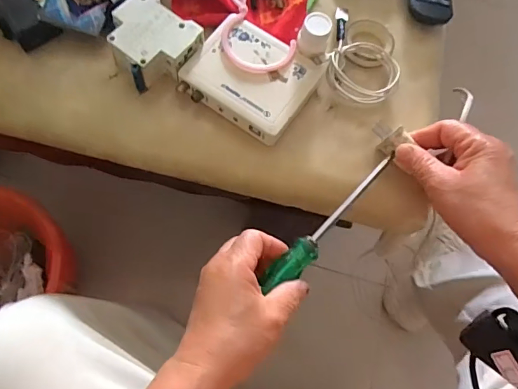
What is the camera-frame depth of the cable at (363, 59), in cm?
41.3
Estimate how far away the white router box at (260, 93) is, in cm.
39.9
